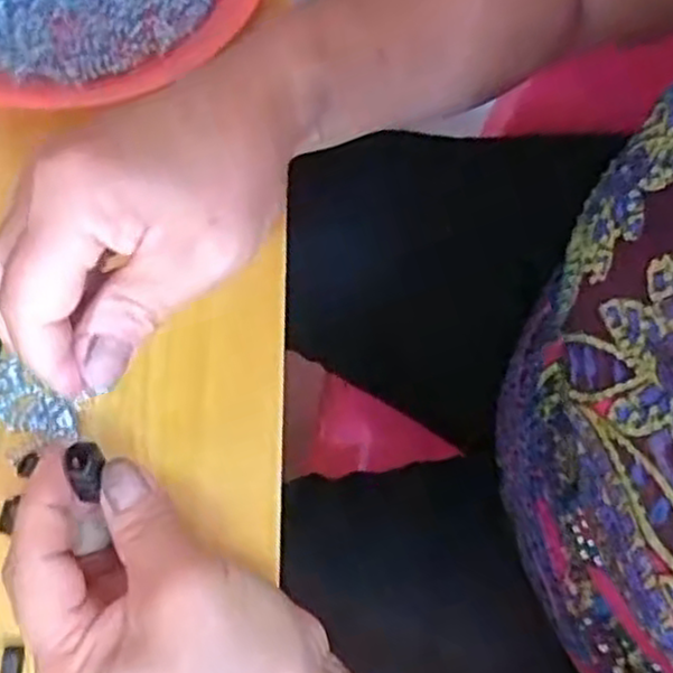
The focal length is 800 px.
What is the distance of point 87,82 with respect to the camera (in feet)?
1.26

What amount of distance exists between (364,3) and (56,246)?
0.482 ft

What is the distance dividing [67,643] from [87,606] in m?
0.01

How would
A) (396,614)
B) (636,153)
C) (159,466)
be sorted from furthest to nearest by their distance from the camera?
(396,614) > (159,466) > (636,153)

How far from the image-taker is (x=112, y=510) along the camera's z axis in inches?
9.84

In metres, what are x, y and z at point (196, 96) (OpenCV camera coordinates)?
(-0.042, -0.071, 0.235)

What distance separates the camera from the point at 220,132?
23.1 cm

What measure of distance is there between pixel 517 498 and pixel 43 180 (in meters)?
0.26

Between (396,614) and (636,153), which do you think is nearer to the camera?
(636,153)

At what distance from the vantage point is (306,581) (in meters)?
0.44

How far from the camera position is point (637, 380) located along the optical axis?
0.25m

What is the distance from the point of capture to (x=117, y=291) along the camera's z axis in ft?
0.76

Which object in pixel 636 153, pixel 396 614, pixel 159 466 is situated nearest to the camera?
pixel 636 153

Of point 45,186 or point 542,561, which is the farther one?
point 542,561

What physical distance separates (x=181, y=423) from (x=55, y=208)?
0.14 metres

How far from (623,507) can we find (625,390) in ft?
0.12

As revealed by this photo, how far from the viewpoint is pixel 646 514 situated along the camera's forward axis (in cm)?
23.9

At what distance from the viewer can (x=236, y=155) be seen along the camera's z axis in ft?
0.76

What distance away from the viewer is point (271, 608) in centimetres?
23.5

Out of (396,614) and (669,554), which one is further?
(396,614)

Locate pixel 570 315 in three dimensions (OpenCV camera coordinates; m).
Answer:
(0.077, -0.007, 0.279)

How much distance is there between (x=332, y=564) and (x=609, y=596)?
162 millimetres

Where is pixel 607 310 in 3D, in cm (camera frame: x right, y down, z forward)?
(8.3, -0.8, 26.3)
